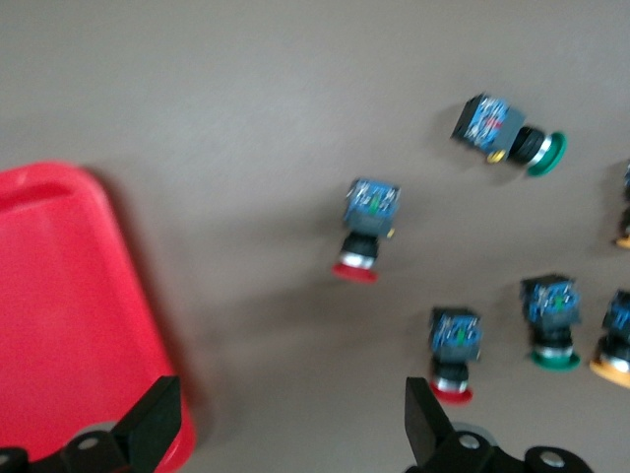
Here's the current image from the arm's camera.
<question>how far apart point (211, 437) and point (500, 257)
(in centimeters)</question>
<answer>30.4</answer>
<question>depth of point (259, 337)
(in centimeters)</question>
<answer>32.9</answer>
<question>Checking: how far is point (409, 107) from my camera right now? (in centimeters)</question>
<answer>30.7</answer>
